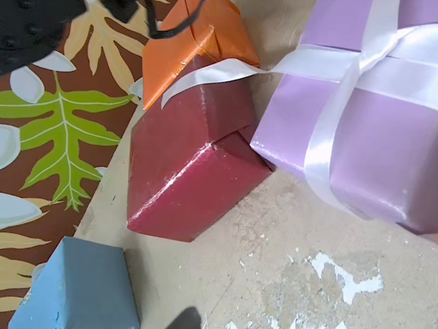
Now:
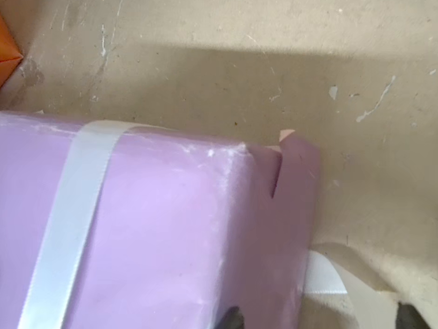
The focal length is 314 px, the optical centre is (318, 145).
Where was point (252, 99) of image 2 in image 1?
hidden
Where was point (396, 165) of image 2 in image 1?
out of view
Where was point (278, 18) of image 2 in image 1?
out of view
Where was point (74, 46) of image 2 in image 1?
hidden
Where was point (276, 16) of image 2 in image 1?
out of view
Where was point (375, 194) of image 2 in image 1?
out of view
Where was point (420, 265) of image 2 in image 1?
out of view
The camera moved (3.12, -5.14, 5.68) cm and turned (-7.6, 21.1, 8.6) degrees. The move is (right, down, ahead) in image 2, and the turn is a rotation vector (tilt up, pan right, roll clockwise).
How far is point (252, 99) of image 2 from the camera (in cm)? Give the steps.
In image 1: hidden, so can't triangulate
Depth by eye ≈ 19.4 cm
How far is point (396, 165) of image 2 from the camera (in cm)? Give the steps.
In image 1: out of view, so can't triangulate
Depth by eye ≈ 16.1 cm
